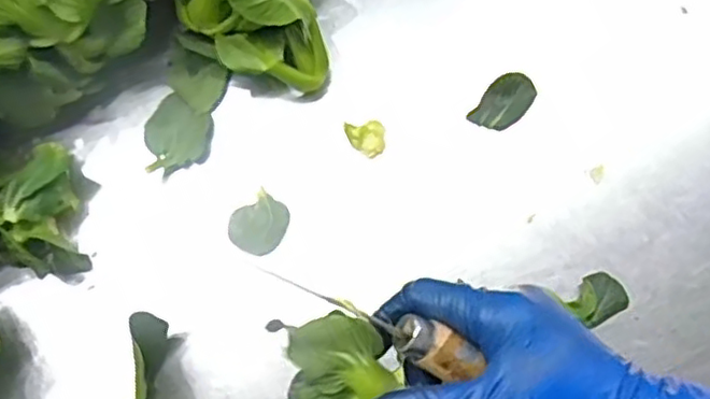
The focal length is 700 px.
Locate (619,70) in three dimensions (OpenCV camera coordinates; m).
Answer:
(0.177, -0.087, 0.465)

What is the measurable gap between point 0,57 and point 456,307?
0.298 metres

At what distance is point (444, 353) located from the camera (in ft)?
0.949

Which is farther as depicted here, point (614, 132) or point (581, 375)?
point (614, 132)

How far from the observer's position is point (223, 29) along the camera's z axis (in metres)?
0.461

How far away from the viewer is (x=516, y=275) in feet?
1.442

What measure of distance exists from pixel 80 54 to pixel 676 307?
406 millimetres

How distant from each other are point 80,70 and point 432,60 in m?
0.231

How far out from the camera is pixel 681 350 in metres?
0.425

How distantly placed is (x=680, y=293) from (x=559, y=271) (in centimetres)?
7.6

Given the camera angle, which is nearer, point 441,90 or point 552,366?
point 552,366

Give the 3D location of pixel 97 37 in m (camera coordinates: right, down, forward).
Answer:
(-0.161, -0.102, 0.442)

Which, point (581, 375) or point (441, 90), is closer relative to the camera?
point (581, 375)

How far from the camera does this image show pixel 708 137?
0.453 m

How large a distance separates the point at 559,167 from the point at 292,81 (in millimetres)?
184

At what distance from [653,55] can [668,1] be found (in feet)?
0.148

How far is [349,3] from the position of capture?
1.606ft

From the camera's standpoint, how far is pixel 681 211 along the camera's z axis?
1.457ft

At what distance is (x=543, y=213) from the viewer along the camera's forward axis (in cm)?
45.1

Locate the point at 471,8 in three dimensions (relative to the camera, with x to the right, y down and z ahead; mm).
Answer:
(80, -132, 480)

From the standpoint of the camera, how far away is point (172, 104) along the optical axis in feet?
1.568
